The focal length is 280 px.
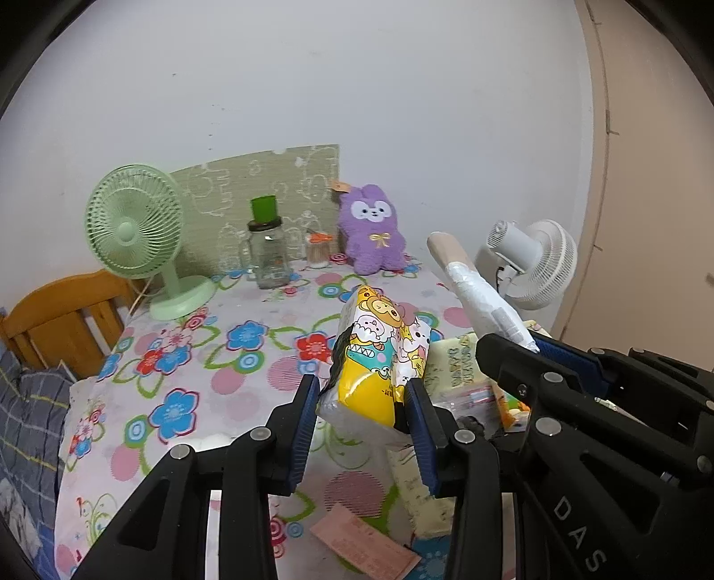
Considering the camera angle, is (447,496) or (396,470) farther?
(396,470)

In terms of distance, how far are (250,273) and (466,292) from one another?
602 millimetres

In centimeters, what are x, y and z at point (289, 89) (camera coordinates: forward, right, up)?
(45.5, -15.9, 50.4)

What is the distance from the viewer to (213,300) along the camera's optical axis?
1.730 ft

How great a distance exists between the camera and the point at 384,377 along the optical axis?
111 millimetres

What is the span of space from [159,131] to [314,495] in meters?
0.751

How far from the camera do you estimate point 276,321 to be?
1.505 ft

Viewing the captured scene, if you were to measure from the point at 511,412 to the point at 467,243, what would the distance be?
0.698 meters

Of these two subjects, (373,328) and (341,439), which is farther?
(341,439)

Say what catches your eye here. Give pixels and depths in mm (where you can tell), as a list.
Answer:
- floral-cloth worktop [188, 384]: 333 mm
- green fan [139, 232]: 333 mm
- patterned green board [268, 188]: 575 mm
- glass jar [268, 259]

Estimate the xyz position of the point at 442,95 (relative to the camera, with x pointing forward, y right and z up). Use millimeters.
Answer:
(538, 219, 575)

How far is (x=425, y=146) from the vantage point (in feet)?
2.011

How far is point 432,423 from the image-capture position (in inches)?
3.30

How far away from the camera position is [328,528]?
0.607ft

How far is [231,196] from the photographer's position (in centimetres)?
55.6

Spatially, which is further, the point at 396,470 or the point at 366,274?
the point at 366,274

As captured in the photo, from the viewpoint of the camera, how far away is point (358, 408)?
9.9 centimetres

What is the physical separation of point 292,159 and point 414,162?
1.026ft
